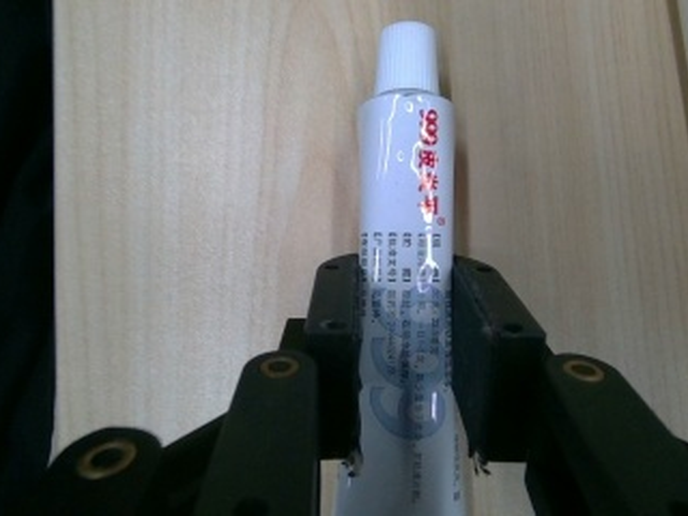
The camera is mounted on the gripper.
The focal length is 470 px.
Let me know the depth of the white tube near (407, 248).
8.0 centimeters, roughly.
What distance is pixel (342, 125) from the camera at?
It's 12.1 centimeters away.
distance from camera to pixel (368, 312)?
The depth is 8.2 centimeters.
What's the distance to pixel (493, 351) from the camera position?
Looks like 6.5 centimeters.
